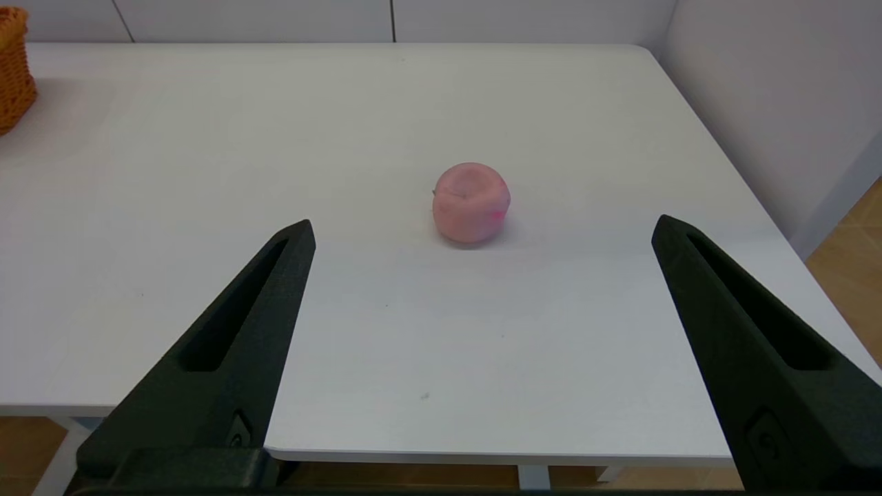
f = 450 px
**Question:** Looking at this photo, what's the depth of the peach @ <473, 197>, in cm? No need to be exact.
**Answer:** 32

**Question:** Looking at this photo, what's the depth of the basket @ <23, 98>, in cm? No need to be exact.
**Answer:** 50

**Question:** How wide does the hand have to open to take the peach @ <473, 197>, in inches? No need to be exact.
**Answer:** 2

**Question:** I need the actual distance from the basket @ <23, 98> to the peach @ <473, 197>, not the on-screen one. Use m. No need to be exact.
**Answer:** 0.54

